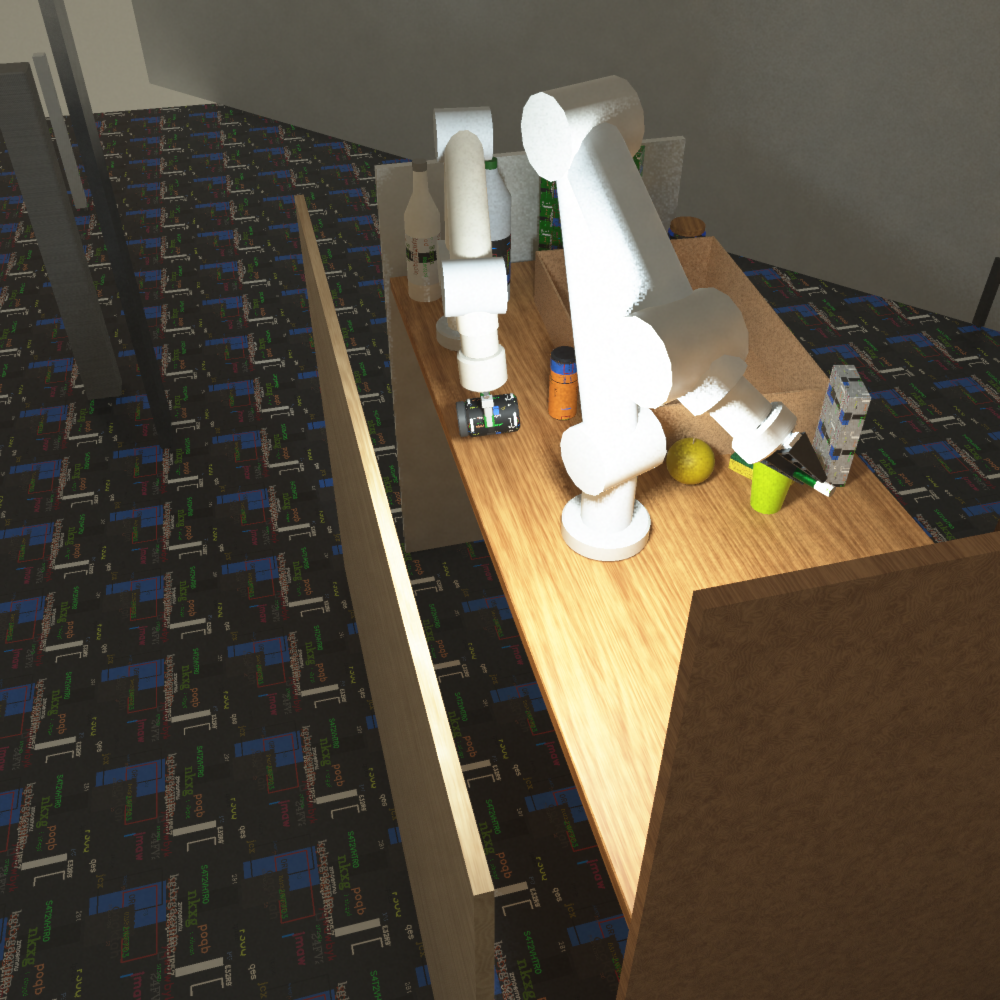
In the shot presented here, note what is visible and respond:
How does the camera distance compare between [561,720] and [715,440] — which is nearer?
[561,720]

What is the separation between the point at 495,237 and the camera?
205.2 centimetres

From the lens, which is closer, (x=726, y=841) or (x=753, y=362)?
(x=726, y=841)

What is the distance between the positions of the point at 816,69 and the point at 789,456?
3.108 m

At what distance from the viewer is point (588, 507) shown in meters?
1.534

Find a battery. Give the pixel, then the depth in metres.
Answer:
(814, 483), 1.154 metres

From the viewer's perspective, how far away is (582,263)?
4.326 feet

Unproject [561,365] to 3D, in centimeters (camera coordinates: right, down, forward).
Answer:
(10.9, -23.9, 175.3)

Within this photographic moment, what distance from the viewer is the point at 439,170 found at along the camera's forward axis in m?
2.147

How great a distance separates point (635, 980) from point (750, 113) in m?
3.579

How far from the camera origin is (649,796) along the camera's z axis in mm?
1230

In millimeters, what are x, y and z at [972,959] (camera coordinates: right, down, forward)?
(671, 652, 1398)

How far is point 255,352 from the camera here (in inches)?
144.17

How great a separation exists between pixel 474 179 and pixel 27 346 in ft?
8.795

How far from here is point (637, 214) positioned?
45.70 inches

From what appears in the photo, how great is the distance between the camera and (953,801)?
41.29 inches

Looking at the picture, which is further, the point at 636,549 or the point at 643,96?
the point at 643,96

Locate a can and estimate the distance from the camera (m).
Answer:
(563, 384), 1.778 m

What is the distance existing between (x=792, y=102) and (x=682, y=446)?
2.706m
